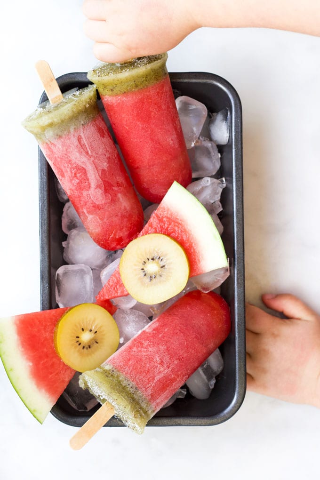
> Which thing is bigger actually, the watermelon popsicle @ 89,166 or the watermelon rind @ 197,226?
watermelon popsicle
> Would the kiwi slice @ 154,268 go between two walls 8 centimeters apart? True or false?
True.
> Before I do anything, I need to know how wide the watermelon popsicle @ 89,166 is. Answer in centimetres. Just the number.
4.7
> Before I do anything, I need to know how wide the wooden popsicle stick @ 92,426 is. Answer in centimetres. Just the number.
1.0
> Need to know how long the ice cube @ 191,118 is before moving on. Answer in centimetres. Just the number.
4.0
> Does the watermelon wedge @ 185,232 fit in 8.6 centimeters of space side to side? True or false?
True.
> The watermelon wedge @ 185,232 — how long is it? Answer in centimetres. Just the number.
10.4
